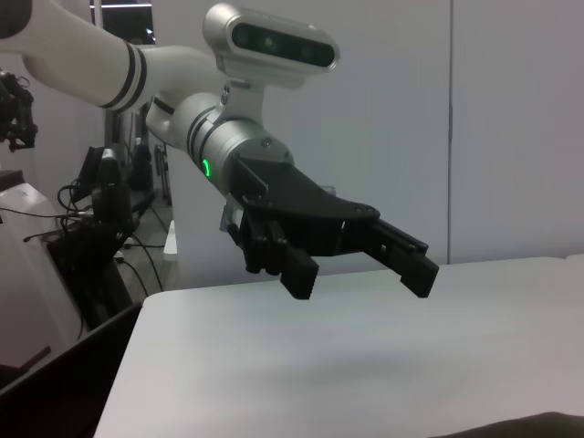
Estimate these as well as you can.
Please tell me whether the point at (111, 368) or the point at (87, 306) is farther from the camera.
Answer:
the point at (87, 306)
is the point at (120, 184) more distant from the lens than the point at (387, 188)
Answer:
yes
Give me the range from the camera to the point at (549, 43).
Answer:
78.8 centimetres
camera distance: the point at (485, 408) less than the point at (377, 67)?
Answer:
yes
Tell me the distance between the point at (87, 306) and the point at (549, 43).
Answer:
164.2 centimetres
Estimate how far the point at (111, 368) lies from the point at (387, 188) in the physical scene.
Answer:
44.6 centimetres
